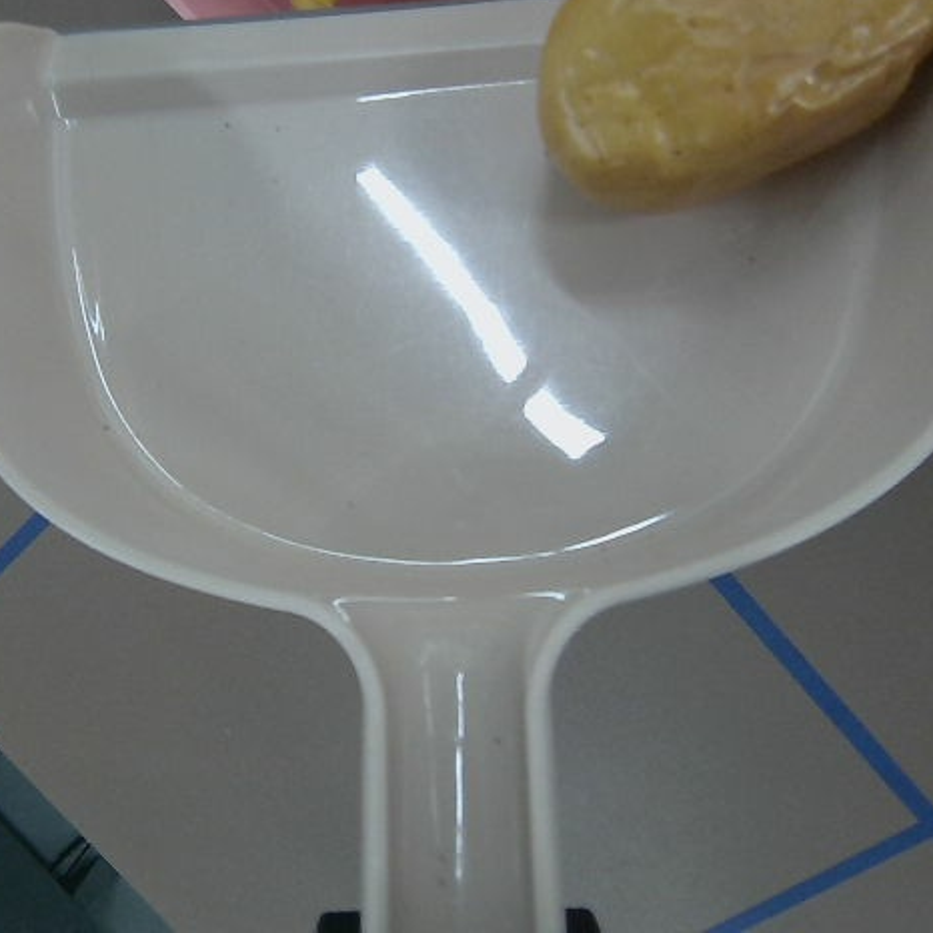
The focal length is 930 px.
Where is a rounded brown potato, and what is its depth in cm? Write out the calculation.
Location: (689, 83)
Edges: (539, 91), (901, 91)
Apparent size = 901 − 539 = 362 px
Actual size ≈ 7.7 cm
Distance = focal length × actual size ÷ apparent size = 930 × 7.7 ÷ 362 = 19.8 cm
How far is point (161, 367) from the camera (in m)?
0.226
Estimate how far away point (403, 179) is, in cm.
23.5
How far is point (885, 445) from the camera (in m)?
0.174
